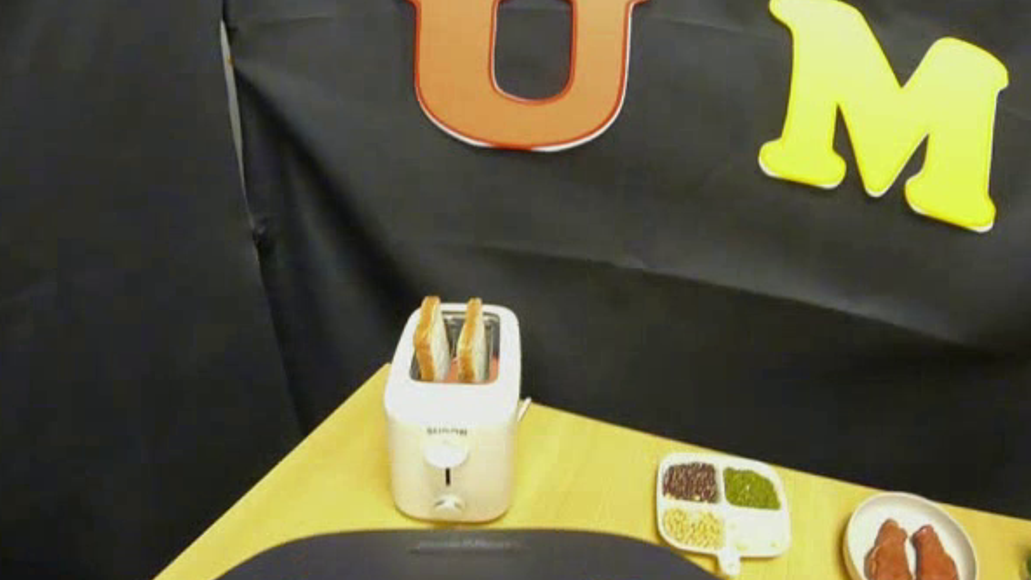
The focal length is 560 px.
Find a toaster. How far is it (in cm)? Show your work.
Pixel: (453, 415)
Endpoints: (387, 416), (520, 411)
Size in the image = √((520 - 387)² + (416 - 411)²) = 133 px
Actual size ≈ 11.2 cm
Depth = focal length · actual size / size in the image = 560 · 11.2 / 133 = 47.2 cm
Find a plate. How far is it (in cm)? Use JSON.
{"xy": [911, 558], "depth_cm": 43.3}
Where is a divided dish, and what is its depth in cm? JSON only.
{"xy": [721, 505], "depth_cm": 52.6}
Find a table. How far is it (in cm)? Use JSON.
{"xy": [580, 488], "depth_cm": 57.3}
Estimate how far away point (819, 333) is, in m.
0.611
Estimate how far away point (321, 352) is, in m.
0.925
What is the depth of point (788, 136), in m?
0.513
